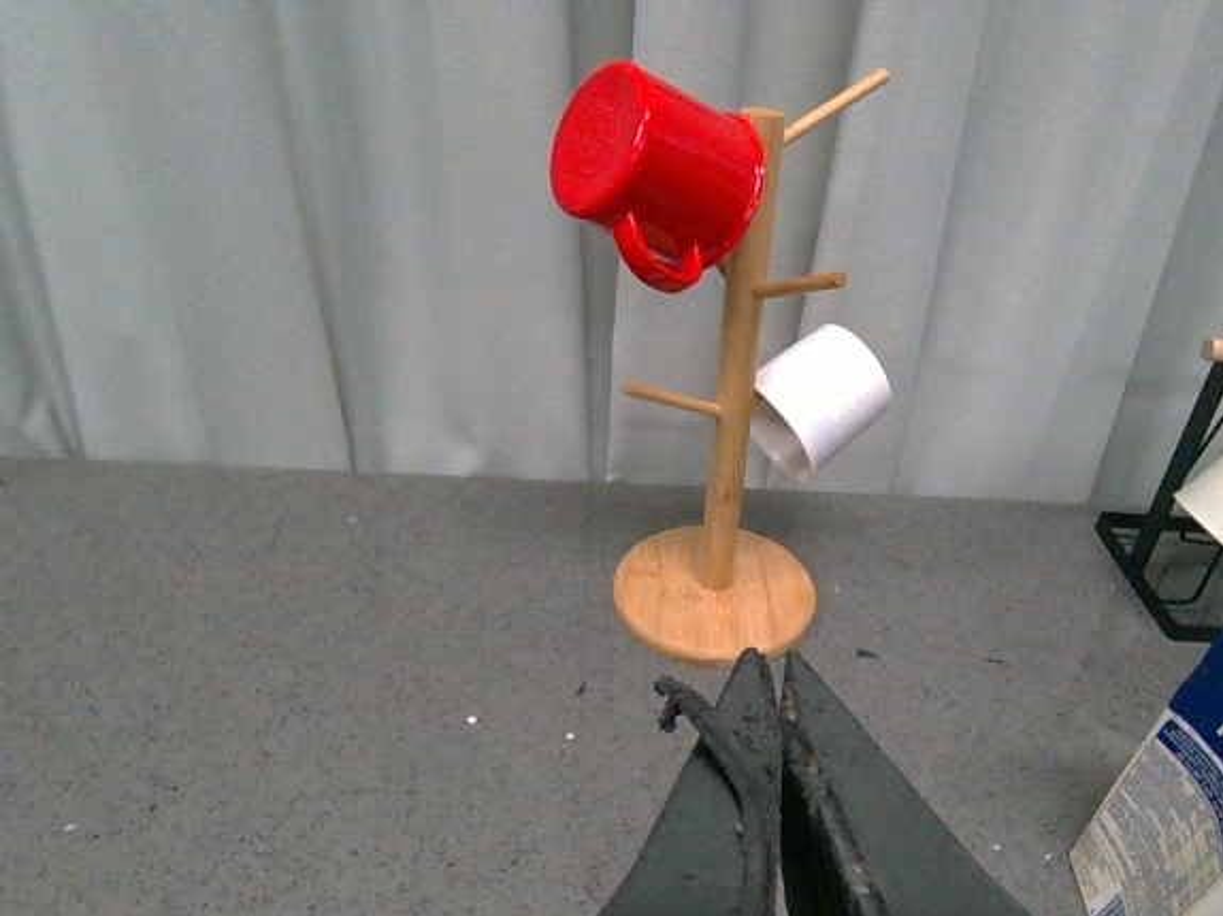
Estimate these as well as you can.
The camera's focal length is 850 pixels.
1. Which wording, farther from or closer to, turns 'the red mug is ___ the lens than the wooden mug tree' into a correct statement?
closer to
2. Is `depth(the red mug) - depth(the wooden mug tree)` negative or positive?
negative
3. Is the cup closest to the left or right edge of the photo?
right
4. If a waterline drawn on the image rose steadily from its bottom edge, which of the red mug or the cup would it reach last?
the red mug
